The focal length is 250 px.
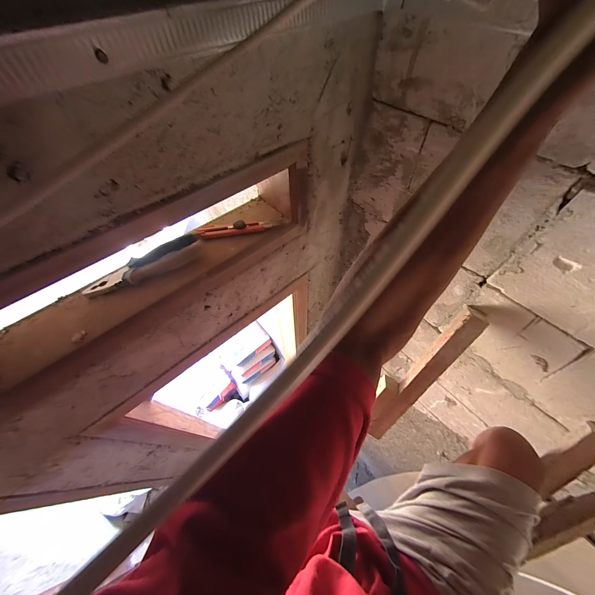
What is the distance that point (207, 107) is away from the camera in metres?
0.27

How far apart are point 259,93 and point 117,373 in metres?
0.50

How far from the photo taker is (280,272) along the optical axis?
59.6cm

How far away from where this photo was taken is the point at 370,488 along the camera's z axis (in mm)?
1887

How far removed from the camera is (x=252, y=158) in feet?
1.16

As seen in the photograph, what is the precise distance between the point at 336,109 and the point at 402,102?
99mm

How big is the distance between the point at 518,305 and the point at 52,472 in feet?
3.15

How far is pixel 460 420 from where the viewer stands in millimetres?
794

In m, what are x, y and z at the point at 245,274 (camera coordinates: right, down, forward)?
(-0.106, -0.047, 0.513)

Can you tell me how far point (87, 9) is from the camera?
18.4 cm

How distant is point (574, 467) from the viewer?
43.9 centimetres

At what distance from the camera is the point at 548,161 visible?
29.8cm

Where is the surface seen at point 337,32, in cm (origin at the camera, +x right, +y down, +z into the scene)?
(5.1, -33.8, 31.8)

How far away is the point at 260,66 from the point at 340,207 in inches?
13.75

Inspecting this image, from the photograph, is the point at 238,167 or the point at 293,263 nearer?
the point at 238,167

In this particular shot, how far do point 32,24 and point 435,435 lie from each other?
131.5cm

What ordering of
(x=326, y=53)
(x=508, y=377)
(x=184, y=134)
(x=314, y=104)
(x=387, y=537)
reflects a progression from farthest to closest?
(x=508, y=377) → (x=387, y=537) → (x=314, y=104) → (x=326, y=53) → (x=184, y=134)

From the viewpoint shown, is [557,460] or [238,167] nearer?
[238,167]

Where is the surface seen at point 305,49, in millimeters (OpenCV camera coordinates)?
(10, -301, 303)

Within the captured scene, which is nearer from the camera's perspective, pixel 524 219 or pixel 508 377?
pixel 524 219

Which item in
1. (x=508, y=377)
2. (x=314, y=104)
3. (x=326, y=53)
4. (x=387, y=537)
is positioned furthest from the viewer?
(x=508, y=377)

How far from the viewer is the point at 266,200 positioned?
0.54 metres

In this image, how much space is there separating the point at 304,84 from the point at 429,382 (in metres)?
0.57
